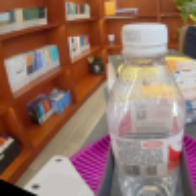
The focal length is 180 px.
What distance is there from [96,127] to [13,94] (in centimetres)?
110.2

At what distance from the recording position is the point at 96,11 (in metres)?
2.36

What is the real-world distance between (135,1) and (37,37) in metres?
1.44

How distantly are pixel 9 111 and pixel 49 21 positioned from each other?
1.01m

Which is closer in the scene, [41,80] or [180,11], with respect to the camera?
[41,80]

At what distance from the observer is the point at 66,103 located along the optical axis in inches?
75.90

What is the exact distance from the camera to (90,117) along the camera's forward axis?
1.90 meters

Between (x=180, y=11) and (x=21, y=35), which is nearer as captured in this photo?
(x=21, y=35)

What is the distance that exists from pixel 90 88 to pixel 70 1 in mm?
1136

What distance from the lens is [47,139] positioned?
154.6 centimetres

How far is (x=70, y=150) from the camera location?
1.47 m

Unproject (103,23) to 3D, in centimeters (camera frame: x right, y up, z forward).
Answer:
(4.2, 106.0, 242.4)

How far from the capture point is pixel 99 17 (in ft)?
7.71

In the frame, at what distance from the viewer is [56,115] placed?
1809 mm

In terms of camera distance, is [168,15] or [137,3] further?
[137,3]

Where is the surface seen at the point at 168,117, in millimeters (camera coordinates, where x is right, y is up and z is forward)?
(42, -13, 104)

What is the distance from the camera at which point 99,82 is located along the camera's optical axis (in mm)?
2512
